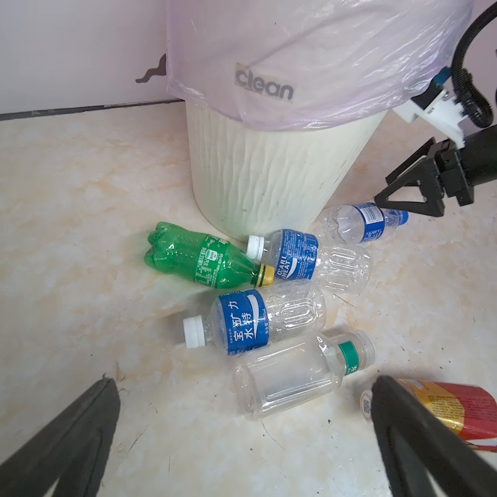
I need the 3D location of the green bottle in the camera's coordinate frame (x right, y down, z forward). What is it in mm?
(-53, 21, 328)
